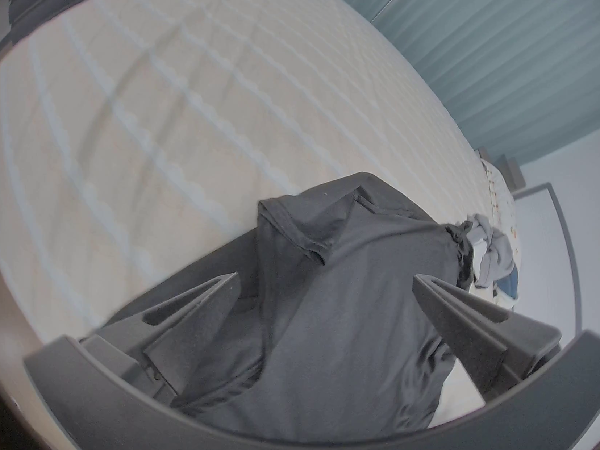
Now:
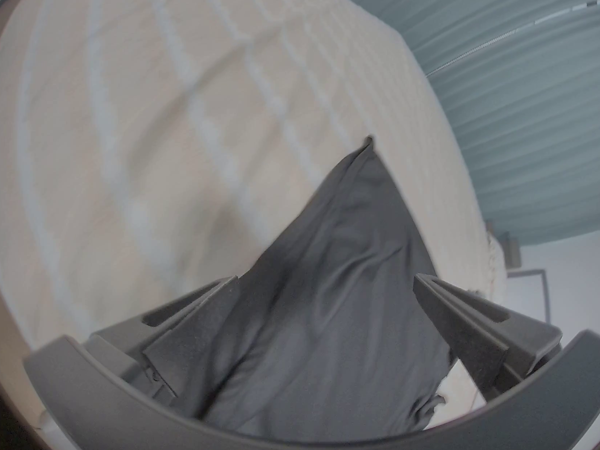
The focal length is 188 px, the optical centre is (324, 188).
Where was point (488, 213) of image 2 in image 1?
[478, 139]
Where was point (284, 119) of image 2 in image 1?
[188, 90]
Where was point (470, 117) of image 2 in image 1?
[429, 48]
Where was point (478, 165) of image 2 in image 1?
[452, 93]
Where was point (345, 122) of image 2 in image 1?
[253, 76]
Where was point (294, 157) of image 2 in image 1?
[200, 115]
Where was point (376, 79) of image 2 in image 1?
[294, 33]
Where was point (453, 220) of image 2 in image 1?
[425, 145]
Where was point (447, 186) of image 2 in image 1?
[409, 114]
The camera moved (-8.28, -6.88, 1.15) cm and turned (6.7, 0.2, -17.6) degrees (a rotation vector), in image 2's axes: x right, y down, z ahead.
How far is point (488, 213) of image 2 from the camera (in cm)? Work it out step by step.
Match in image 1: (478, 139)
Lens distortion: too large to triangulate
Estimated depth: about 126.5 cm
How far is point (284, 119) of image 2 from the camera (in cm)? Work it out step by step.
Match in image 1: (188, 90)
Lens distortion: too large to triangulate
Estimated depth: about 17.9 cm
